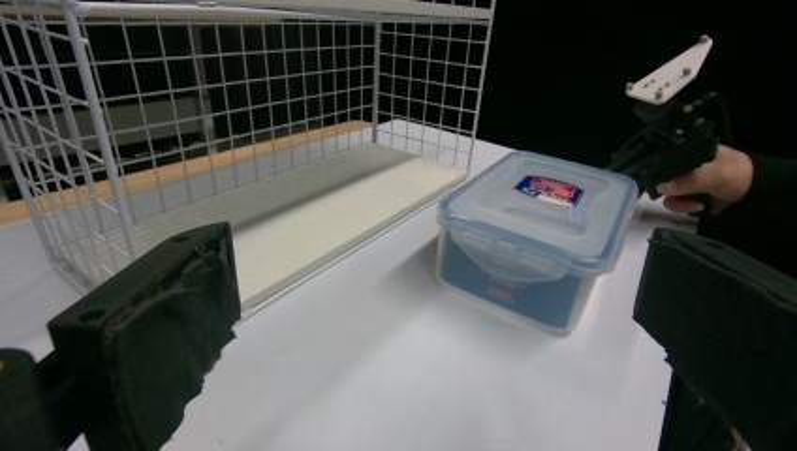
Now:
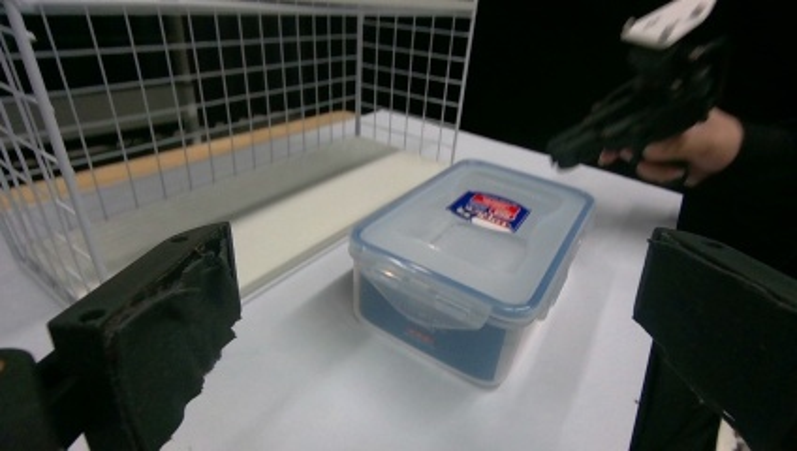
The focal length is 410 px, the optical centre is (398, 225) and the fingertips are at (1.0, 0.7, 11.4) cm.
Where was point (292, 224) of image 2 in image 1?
[315, 227]
